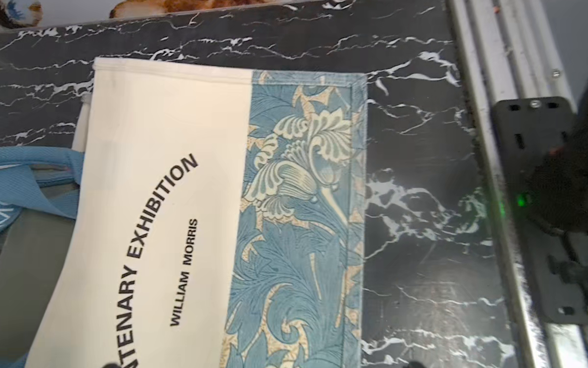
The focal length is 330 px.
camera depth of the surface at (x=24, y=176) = 0.271m
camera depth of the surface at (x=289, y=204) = 0.290m
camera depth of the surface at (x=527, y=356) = 0.286m
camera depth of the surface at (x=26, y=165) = 0.272m
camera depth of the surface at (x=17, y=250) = 0.266m
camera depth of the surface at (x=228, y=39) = 0.410m
